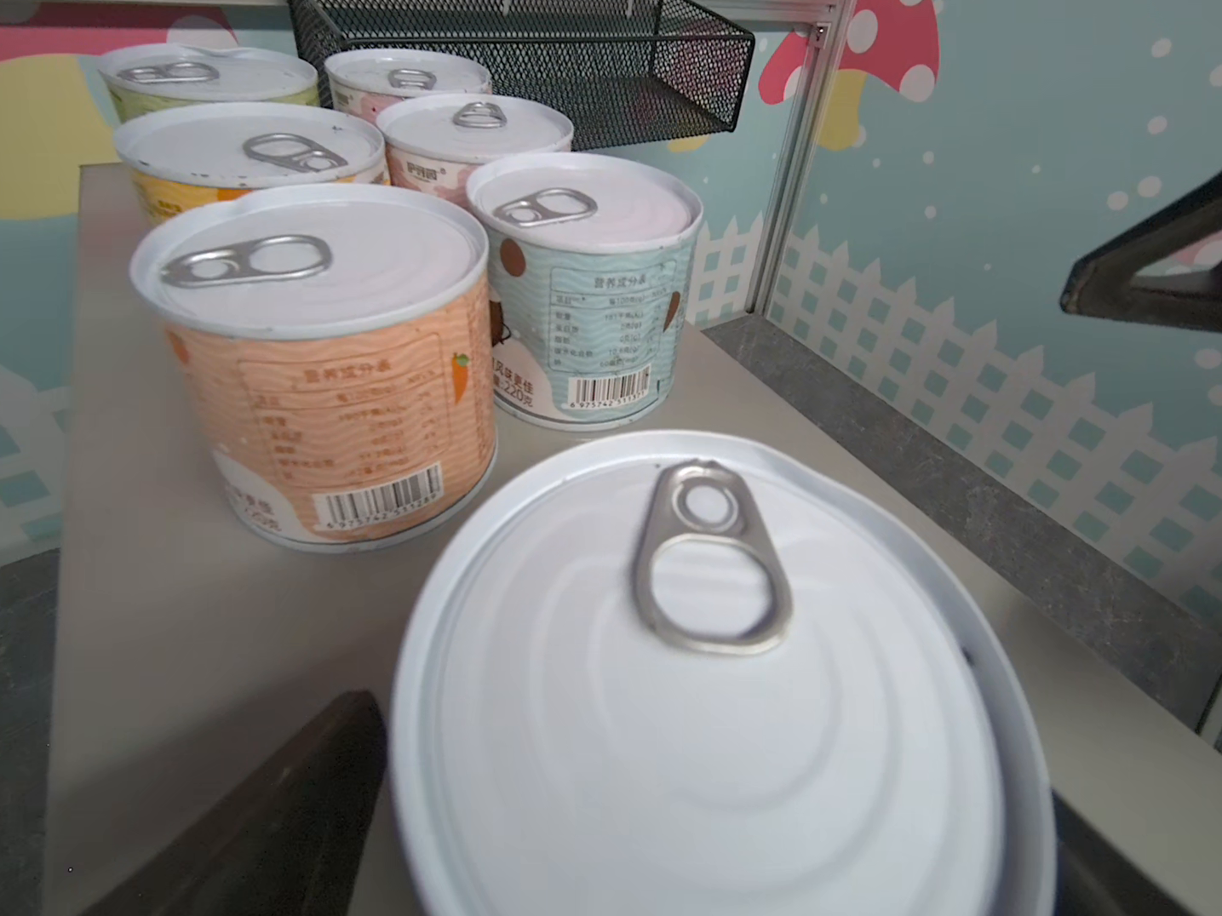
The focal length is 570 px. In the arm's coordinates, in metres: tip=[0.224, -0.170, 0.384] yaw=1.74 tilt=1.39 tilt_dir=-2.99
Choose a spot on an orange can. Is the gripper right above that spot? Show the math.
Orange can: at (314, 294)
Spot straight below the gripper: (635, 731)
Offset right in the picture ≈ -0.073 m
Offset up in the picture ≈ 0.069 m
Picture right, in the arm's axes = (cos(yaw), sin(yaw)) = (cos(1.74), sin(1.74)) = (-0.168, 0.986)
Picture up, in the arm's axes = (-sin(yaw), cos(yaw)) = (-0.986, -0.168)
Move = offset right · picture right + offset up · picture up = -0.073 · (-0.168, 0.986) + 0.069 · (-0.986, -0.168) = (-0.056, -0.084) m
New position = tip + move = (0.224, -0.170) + (-0.056, -0.084) = (0.168, -0.254) m
Length of the move = √((-0.056)² + (-0.084)²) = 0.101 m
Lined up (within 0.02 m)? 0.101 ≥ 0.02, so no
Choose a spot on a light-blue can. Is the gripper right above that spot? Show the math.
Light-blue can: at (592, 222)
Spot straight below the gripper: (635, 731)
Offset right in the picture ≈ -0.016 m
Offset up in the picture ≈ 0.125 m
Picture right, in the arm's axes = (cos(yaw), sin(yaw)) = (cos(1.74), sin(1.74)) = (-0.168, 0.986)
Picture up, in the arm's axes = (-sin(yaw), cos(yaw)) = (-0.986, -0.168)
Move = offset right · picture right + offset up · picture up = -0.016 · (-0.168, 0.986) + 0.125 · (-0.986, -0.168) = (-0.121, -0.037) m
New position = tip + move = (0.224, -0.170) + (-0.121, -0.037) = (0.103, -0.207) m
Length of the move = √((-0.121)² + (-0.037)²) = 0.127 m
Lined up (within 0.02 m)? 0.127 ≥ 0.02, so no
